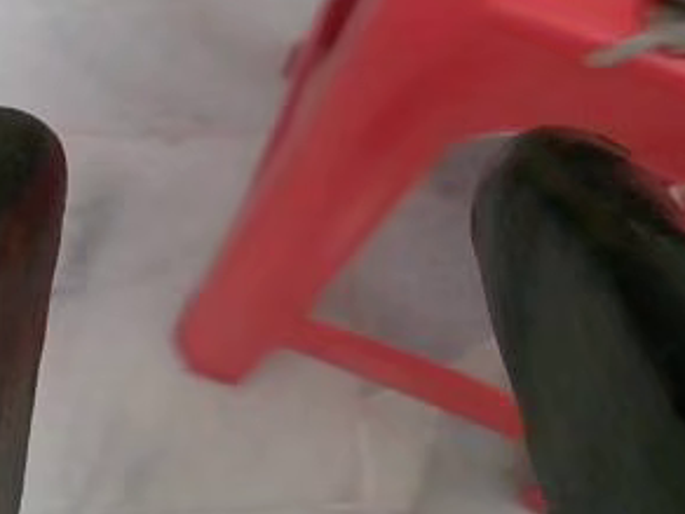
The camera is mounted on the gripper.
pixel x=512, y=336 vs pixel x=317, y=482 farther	pixel x=317, y=482
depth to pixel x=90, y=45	837 mm
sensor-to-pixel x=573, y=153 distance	96 mm
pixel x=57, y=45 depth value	829 mm
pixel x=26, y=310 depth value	84 mm
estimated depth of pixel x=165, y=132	822 mm
